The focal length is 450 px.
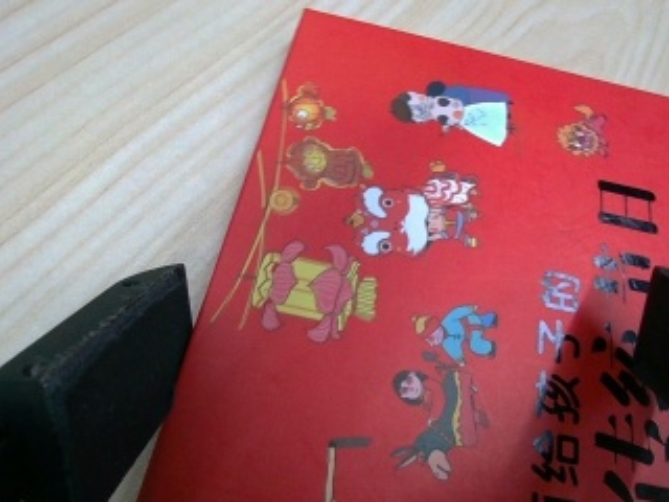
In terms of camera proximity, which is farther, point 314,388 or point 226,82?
point 226,82

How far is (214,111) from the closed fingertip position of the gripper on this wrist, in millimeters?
69

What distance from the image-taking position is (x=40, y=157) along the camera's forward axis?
0.381 feet

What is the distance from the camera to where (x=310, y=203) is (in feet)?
0.307

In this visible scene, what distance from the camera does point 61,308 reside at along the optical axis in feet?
0.336

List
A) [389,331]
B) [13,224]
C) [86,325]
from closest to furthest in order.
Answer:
[86,325], [389,331], [13,224]

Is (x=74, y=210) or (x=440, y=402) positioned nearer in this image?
(x=440, y=402)

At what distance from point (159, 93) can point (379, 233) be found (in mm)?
76

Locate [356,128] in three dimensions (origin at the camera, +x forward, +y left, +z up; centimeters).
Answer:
(10.1, -0.5, 2.7)

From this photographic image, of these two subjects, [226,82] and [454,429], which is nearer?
[454,429]

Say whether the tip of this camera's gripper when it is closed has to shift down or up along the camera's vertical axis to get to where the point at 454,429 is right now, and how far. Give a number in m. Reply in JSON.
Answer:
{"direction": "down", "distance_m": 0.025}

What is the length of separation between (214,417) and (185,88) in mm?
89

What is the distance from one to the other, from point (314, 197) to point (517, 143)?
0.049 metres

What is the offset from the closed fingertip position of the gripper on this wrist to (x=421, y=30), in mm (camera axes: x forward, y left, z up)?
(28, -7, 76)

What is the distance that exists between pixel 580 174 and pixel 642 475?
62 mm

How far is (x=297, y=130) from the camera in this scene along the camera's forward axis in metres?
0.101

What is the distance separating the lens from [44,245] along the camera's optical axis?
108 mm

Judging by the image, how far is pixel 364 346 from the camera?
0.082 metres

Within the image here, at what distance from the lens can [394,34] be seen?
0.116 metres

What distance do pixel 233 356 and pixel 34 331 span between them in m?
0.049

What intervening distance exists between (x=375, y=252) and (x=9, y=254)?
82mm

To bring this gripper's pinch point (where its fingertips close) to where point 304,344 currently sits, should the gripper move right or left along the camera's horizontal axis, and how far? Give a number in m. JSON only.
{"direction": "left", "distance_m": 0.025}

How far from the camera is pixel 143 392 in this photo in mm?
70

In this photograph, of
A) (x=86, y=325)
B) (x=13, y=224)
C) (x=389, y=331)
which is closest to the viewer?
(x=86, y=325)

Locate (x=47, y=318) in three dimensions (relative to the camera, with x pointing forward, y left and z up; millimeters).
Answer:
(101, 61, -15)

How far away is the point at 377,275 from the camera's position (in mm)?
88

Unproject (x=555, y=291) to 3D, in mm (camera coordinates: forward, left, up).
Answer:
(87, -44, -8)
